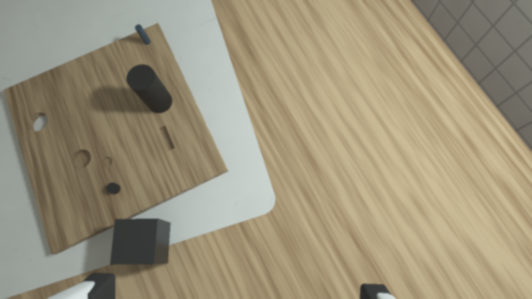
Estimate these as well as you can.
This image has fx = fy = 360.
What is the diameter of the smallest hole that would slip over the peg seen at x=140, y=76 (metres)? About 0.03 meters
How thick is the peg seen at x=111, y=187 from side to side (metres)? About 0.01 meters
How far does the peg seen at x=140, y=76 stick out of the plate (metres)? About 0.05 meters
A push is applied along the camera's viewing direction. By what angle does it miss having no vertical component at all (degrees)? About 73°
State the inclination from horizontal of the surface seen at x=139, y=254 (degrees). About 0°
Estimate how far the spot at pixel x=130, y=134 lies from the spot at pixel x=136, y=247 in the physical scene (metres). About 0.12 meters
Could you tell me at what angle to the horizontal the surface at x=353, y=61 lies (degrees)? About 0°
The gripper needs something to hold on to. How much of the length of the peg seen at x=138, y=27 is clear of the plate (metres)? About 0.03 meters
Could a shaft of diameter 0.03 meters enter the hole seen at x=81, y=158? No
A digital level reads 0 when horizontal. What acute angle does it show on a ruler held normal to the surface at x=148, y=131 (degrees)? About 90°
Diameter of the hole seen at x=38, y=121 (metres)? About 0.02 meters
